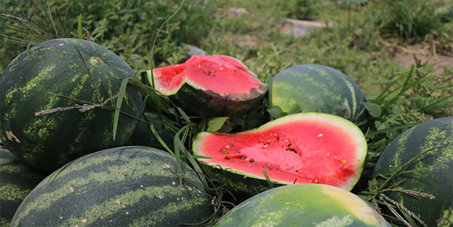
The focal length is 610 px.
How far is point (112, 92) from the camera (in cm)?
96.9
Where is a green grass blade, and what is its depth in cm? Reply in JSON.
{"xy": [119, 105], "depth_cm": 93.9}
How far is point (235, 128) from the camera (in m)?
1.215
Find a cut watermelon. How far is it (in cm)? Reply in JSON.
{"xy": [286, 153], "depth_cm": 110.7}
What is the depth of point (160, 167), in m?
0.928
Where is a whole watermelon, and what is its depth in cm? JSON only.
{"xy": [319, 92], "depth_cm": 123.4}
